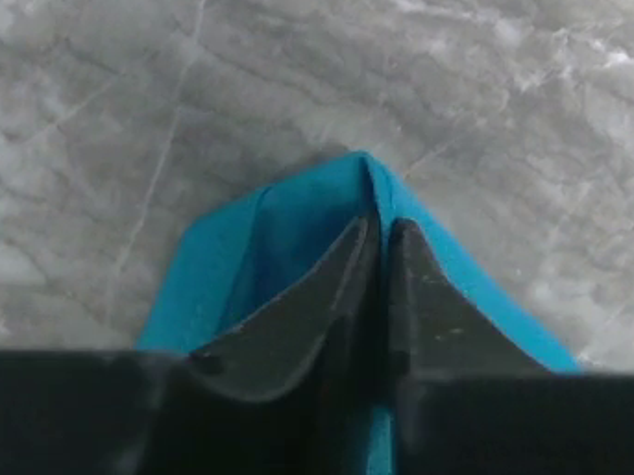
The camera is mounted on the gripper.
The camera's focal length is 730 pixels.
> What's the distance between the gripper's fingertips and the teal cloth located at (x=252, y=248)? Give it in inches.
1.1
